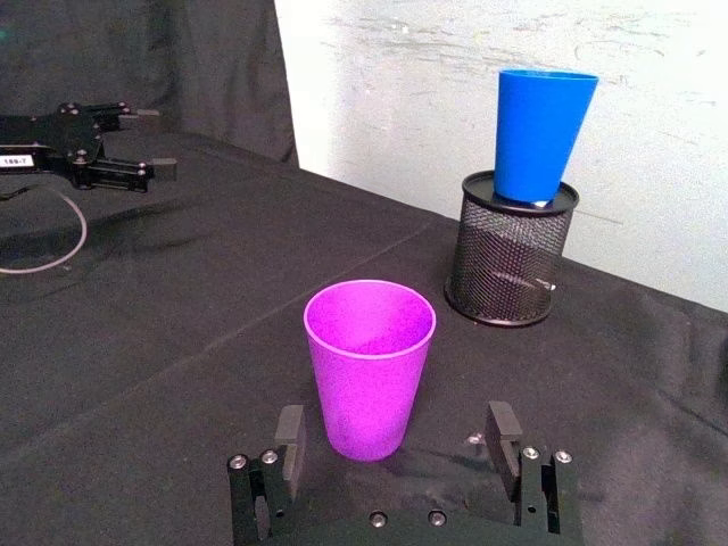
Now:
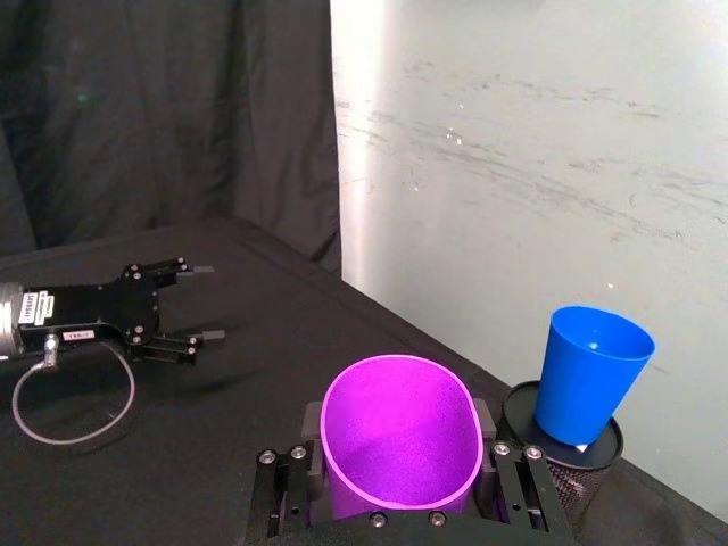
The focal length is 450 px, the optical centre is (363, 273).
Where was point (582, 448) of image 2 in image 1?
[541, 205]
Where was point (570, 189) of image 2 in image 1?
[517, 55]
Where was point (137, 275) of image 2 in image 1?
[74, 111]
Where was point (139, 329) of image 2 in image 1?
[82, 152]
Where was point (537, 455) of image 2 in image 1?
on the gripper
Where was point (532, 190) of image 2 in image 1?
[481, 65]
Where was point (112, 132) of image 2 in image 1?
[34, 32]
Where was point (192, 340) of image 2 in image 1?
[142, 165]
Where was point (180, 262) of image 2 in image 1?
[121, 105]
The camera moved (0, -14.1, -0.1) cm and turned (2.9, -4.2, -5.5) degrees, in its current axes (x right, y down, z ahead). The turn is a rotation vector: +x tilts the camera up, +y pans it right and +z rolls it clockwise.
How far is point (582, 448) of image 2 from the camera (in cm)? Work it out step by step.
Same point in image 1: (541, 205)
Lens distortion: small
With the camera's turn undone = (541, 205) rotated by (-2.9, 4.2, 5.5) degrees = (584, 246)
Parallax in y = 246 − 448 = -202 px
Pixels from centre = 246 − 273 = -27 px
Depth = (focal length × move down − pixels from centre × move ahead) ÷ parallax = (450 × (-14.1) − (-27) × (-0.1)) ÷ (-202) = (-6345 − 2.7) ÷ (-202) = -6347.7 ÷ (-202) = 31.4 cm
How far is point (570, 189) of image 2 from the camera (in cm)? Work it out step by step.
Same point in image 1: (517, 55)
Lens distortion: small
With the camera's turn undone = (517, 55) rotated by (-2.9, 4.2, 5.5) degrees = (570, 94)
Parallax in y = 94 − 189 = -95 px
Pixels from centre = 94 − 273 = -179 px
Depth = (focal length × move down − pixels from centre × move ahead) ÷ parallax = (450 × (-14.1) − (-179) × (-0.1)) ÷ (-95) = (-6345 − 17.9) ÷ (-95) = -6362.9 ÷ (-95) = 67.0 cm
